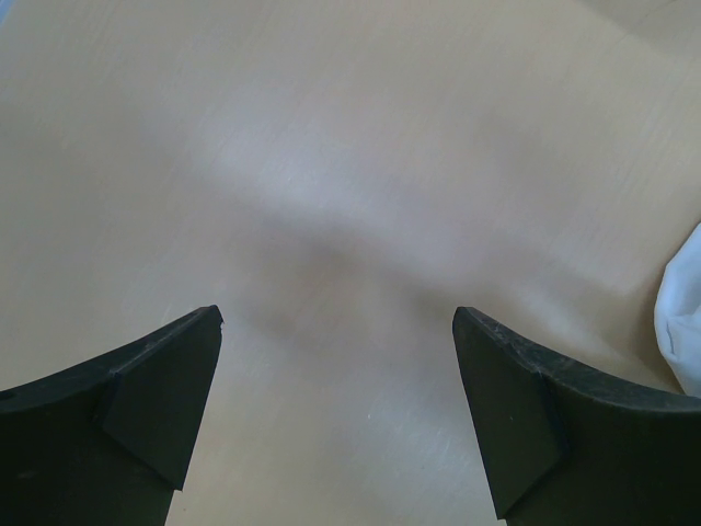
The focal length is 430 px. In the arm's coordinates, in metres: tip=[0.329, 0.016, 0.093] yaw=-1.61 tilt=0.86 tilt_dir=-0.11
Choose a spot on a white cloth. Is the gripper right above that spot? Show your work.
White cloth: at (677, 309)
Going straight down, the gripper lands at: (331, 295)
Gap right in the image ≈ 0.195 m
Gap up in the image ≈ -0.010 m
Image right, in the arm's axes = (cos(yaw), sin(yaw)) = (cos(-1.61), sin(-1.61)) = (-0.039, -0.999)
Image up, in the arm's axes = (-sin(yaw), cos(yaw)) = (0.999, -0.039)
Move = gap right × image right + gap up × image up = 0.195 × (-0.039, -0.999) + (-0.010) × (0.999, -0.039) = (-0.018, -0.194) m
Target = tip + move = (0.329, 0.016) + (-0.018, -0.194) = (0.311, -0.178) m
Length of the move = √((-0.018)² + (-0.194)²) = 0.195 m
Lined up (within 0.02 m)? 0.195 ≥ 0.02, so no
